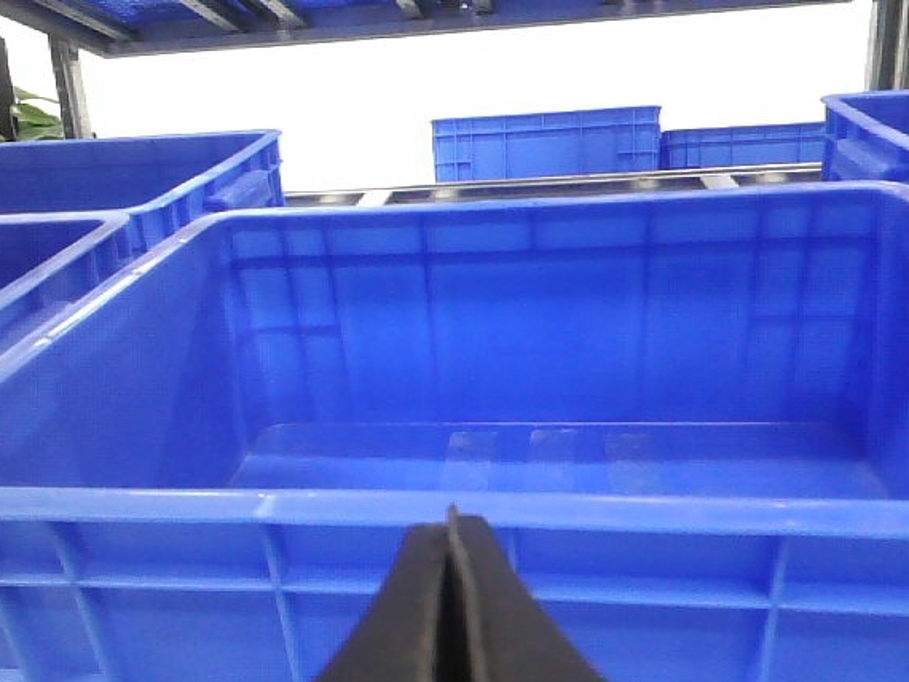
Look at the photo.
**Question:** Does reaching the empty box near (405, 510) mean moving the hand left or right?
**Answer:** Left

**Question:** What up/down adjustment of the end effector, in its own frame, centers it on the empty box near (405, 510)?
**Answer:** Down: 42 mm

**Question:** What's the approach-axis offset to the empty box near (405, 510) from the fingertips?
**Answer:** Around 89 mm

